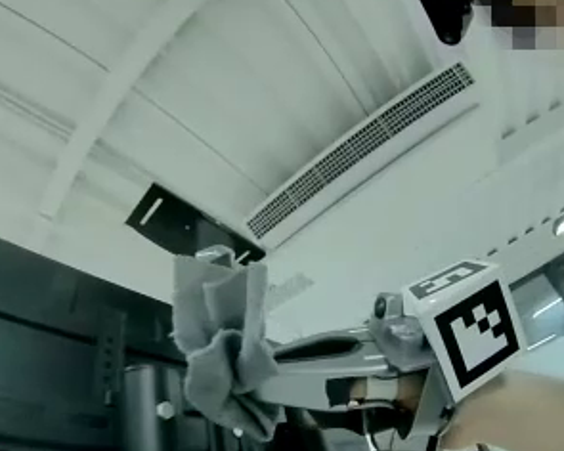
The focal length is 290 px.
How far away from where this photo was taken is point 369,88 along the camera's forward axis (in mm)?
1548

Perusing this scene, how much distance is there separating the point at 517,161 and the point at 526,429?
2296mm

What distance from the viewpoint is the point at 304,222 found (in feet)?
5.574

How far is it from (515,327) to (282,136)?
161.0cm

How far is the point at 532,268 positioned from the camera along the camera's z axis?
2.890 metres

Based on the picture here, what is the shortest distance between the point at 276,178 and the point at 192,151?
1.688 feet

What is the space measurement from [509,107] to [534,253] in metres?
2.136

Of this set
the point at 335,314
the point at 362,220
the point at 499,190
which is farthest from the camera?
the point at 335,314

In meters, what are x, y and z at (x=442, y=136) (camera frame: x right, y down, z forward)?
(0.811, -0.497, 1.430)

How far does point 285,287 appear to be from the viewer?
2.533 meters

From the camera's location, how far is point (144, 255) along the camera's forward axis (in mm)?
1947

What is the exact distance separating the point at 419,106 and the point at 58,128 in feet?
5.647

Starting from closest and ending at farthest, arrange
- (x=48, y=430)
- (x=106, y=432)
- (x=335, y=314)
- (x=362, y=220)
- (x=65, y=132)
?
(x=48, y=430) < (x=106, y=432) < (x=65, y=132) < (x=362, y=220) < (x=335, y=314)

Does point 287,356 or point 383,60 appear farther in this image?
point 383,60

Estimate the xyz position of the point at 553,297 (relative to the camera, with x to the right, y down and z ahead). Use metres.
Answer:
(3.304, 0.630, 2.668)

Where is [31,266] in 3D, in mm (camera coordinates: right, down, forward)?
(-331, 32, 317)

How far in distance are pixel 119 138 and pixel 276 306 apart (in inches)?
73.65

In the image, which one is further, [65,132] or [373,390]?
[65,132]

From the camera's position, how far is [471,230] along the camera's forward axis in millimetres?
2589

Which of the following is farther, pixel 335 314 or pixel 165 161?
pixel 335 314

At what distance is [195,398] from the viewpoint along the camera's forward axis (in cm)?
16.1

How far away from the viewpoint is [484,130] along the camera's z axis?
1.427 m

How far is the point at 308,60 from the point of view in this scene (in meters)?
1.401
